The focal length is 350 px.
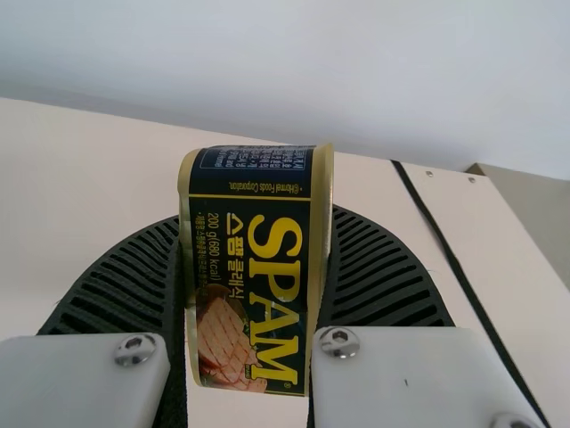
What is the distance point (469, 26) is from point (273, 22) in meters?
0.283

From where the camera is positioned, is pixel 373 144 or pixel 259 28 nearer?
pixel 259 28

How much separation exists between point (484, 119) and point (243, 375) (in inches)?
27.74

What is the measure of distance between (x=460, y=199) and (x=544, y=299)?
21.1cm

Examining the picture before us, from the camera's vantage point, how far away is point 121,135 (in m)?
0.375

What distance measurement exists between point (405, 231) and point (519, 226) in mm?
355

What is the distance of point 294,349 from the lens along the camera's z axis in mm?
112

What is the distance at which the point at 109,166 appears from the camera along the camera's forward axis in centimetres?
34.6

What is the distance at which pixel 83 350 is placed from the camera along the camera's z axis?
0.215 feet

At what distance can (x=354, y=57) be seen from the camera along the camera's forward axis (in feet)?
1.495

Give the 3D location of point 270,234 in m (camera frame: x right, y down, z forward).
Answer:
(-0.004, 0.008, 0.104)

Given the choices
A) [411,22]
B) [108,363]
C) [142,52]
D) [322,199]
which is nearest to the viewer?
[108,363]

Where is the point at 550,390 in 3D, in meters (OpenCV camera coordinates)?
(0.346, 0.238, 0.449)

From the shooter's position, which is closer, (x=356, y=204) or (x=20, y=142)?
(x=20, y=142)

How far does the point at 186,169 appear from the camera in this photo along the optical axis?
106mm

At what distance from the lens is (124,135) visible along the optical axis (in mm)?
378

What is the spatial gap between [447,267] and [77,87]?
526 millimetres

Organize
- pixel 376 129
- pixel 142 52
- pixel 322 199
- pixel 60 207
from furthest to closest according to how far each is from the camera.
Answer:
pixel 376 129
pixel 142 52
pixel 60 207
pixel 322 199

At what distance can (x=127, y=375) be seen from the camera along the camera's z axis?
0.200 feet

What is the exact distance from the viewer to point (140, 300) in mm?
87

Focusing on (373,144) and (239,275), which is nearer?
(239,275)

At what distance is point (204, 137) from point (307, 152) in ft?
1.148

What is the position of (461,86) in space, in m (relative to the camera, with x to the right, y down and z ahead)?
(0.288, -0.199, 0.561)
